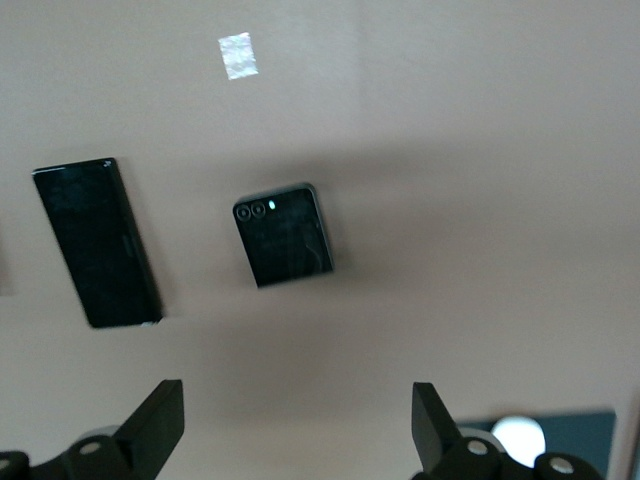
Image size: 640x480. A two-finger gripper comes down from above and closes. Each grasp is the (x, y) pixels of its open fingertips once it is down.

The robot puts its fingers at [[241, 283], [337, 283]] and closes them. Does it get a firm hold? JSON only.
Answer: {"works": false, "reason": "slips"}

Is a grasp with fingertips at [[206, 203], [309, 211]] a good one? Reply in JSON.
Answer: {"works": false, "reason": "finger_hits_object"}

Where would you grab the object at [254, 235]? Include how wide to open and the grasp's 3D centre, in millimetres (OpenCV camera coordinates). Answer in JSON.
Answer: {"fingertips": [[236, 246], [334, 223]], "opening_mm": 90, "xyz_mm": [-34, -8, 343]}

